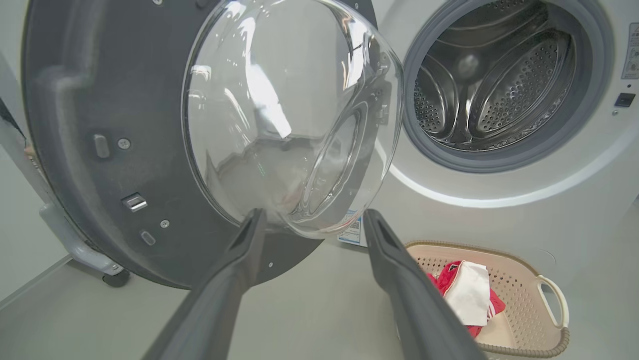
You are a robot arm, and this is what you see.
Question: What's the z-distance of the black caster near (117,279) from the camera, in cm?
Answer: ~62.8 centimeters

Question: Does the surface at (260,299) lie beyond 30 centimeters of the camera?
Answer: Yep

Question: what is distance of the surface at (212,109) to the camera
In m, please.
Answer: ~0.195 meters

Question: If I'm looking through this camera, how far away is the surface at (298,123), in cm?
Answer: ~23.3 centimeters

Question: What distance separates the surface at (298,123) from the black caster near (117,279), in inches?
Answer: ~28.2 inches

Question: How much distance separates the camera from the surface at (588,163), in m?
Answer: ~0.407 meters

